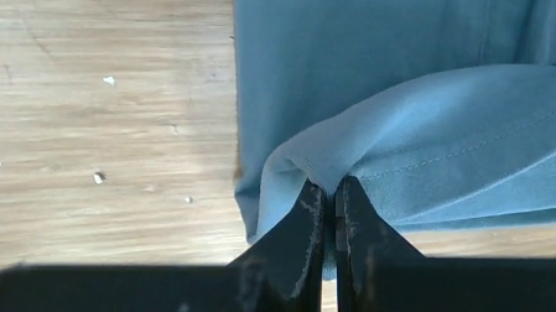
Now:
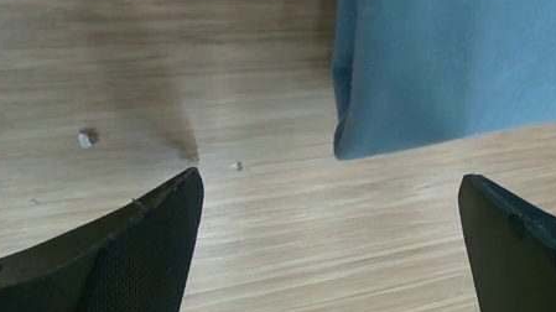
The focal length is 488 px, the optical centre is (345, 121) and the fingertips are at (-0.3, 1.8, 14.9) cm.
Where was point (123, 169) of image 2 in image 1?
[119, 197]
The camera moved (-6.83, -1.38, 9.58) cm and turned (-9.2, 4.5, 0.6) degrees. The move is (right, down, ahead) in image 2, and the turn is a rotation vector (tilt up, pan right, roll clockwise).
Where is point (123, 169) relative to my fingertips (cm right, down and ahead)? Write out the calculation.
Match in image 1: (119, 197)
Lens distortion: small
Corrected for the turn = (119, 197) rotated by (9.2, -4.5, -0.6) degrees = (74, 122)
Shift in x = 74 − 123 = -49 px
Pixels from centre = 74 − 345 = -271 px
Depth = (focal length × move right − pixels from centre × move ahead) ÷ shift = (488 × (-6.83) − (-271) × 9.58) ÷ (-49) = (-3333.04 − (-2596.18)) ÷ (-49) = -736.86 ÷ (-49) = 15.0 cm
Right of the camera = (x − centre x) × depth ÷ focal length = (123 − 345) × 15.0 ÷ 488 = -6.8 cm
Down from the camera = (y − centre y) × depth ÷ focal length = (169 − 121) × 15.0 ÷ 488 = 1.5 cm
Offset = (right, down, depth) − fingertips = (-6.8, 1.5, 15.0) − (-0.3, 1.8, 14.9) = (-6.5, -0.3, 0.1) cm
Between the fingers? no
